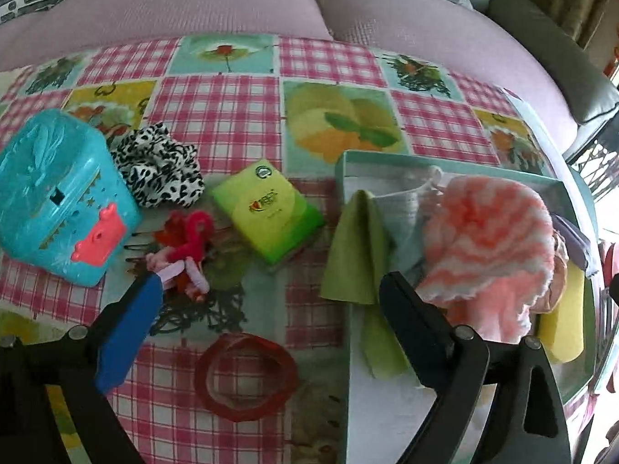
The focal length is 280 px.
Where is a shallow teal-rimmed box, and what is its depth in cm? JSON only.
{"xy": [443, 163], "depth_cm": 19.0}
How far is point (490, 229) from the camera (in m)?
0.114
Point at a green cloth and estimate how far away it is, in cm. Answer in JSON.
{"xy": [355, 248], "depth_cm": 14.6}
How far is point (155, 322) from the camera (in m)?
0.153
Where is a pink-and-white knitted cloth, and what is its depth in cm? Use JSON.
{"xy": [493, 235], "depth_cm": 11.0}
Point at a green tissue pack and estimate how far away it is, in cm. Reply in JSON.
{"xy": [268, 212], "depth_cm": 16.9}
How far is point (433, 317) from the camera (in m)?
0.075
